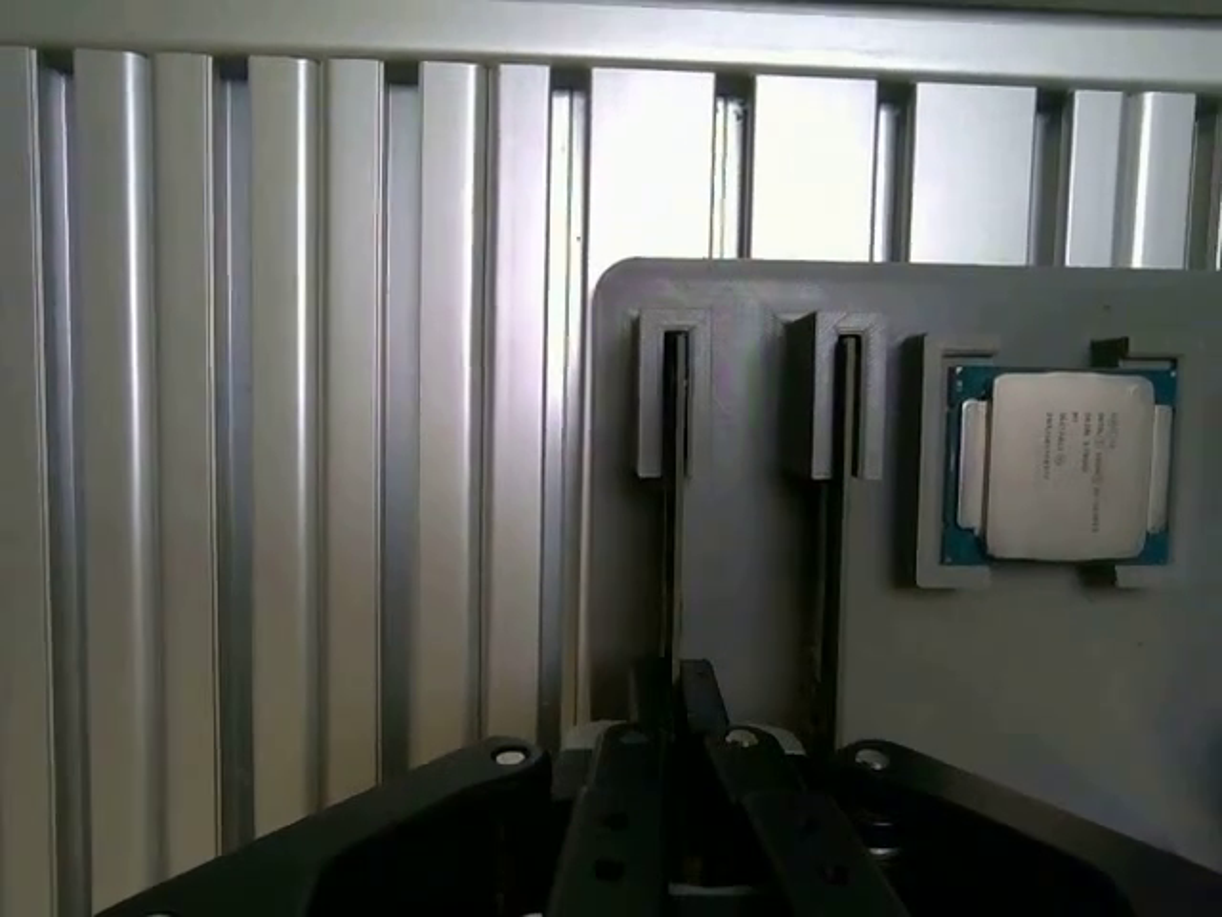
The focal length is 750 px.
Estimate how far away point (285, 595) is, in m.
0.183
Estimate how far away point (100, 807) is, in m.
0.183
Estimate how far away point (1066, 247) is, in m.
0.185
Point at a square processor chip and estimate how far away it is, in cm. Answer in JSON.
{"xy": [1058, 469], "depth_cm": 16.5}
